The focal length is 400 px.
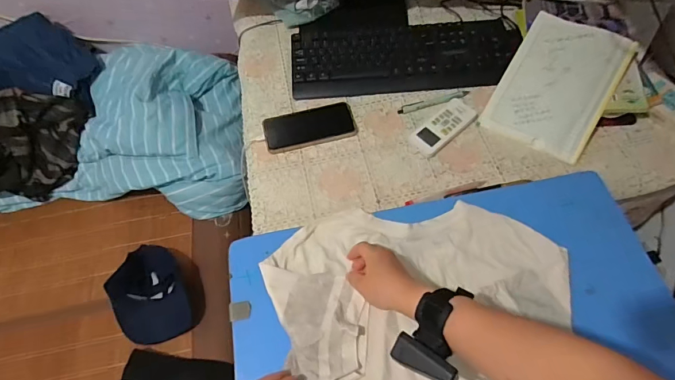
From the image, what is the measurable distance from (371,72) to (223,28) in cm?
68.6

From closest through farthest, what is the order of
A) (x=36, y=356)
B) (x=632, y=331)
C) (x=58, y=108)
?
(x=632, y=331)
(x=36, y=356)
(x=58, y=108)

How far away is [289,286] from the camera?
56.5 centimetres

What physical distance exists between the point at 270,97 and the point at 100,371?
713mm

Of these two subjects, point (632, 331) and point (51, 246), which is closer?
point (632, 331)

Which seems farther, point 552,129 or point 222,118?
point 222,118

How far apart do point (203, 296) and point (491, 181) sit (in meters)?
0.69

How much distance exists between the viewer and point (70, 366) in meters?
0.91

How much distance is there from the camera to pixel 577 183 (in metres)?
0.64

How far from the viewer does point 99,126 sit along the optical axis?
1.02 m

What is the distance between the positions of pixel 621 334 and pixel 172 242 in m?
0.95

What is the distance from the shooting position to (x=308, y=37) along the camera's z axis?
820 mm

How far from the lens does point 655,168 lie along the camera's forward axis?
674mm

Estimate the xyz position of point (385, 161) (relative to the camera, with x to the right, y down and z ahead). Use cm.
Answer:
(8.4, -5.1, 70.5)

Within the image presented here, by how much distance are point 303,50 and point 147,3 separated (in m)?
0.65

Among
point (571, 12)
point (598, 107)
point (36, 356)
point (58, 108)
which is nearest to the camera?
point (598, 107)

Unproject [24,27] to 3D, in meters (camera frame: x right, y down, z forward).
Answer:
(-0.792, -0.412, 1.023)

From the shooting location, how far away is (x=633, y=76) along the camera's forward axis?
0.72 meters

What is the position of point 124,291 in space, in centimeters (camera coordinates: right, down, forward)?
(-48.3, 22.9, 91.6)

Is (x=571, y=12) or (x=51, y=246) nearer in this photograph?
(x=571, y=12)

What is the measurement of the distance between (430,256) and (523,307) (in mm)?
141

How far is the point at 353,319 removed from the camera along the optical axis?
546mm

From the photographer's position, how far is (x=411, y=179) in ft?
2.25
